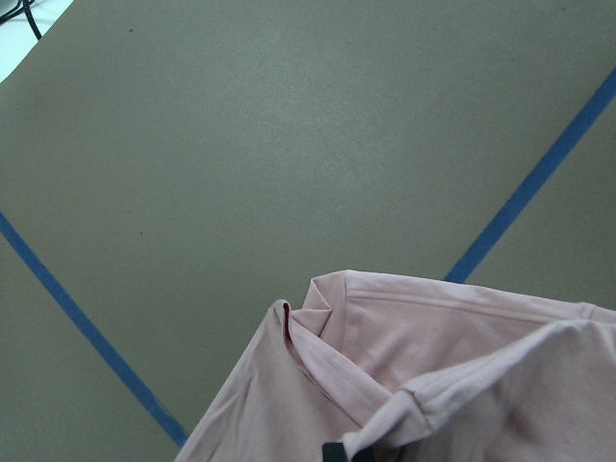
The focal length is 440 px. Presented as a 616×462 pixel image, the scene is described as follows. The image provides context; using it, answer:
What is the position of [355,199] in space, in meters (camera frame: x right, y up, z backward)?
(0.030, 0.019, -0.286)

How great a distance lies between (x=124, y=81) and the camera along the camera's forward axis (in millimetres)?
361

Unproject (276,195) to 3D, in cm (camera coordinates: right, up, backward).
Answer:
(-2.2, 2.3, -29.8)

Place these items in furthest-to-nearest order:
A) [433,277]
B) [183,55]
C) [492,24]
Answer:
1. [183,55]
2. [492,24]
3. [433,277]

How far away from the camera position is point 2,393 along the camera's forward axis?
1.039 ft

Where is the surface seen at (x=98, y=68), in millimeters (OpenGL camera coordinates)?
(-176, 135, -372)

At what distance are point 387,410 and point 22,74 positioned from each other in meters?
0.412

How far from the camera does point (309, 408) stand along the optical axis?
0.262 m

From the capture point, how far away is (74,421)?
298 millimetres

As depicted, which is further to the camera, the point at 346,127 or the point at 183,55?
the point at 183,55

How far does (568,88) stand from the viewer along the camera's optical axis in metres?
0.271

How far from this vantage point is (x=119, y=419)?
0.952 feet

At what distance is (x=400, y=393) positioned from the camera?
0.655ft

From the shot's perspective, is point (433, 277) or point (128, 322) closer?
point (433, 277)

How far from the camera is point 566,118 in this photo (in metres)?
0.267

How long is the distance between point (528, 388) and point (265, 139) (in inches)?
8.64

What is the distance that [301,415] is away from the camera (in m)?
0.262

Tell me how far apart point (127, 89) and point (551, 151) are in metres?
0.312

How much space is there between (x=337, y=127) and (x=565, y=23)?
0.157 meters

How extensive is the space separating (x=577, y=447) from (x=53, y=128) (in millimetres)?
422

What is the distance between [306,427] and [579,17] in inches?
11.97

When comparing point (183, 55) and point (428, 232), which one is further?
point (183, 55)

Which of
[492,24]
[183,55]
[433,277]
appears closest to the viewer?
[433,277]
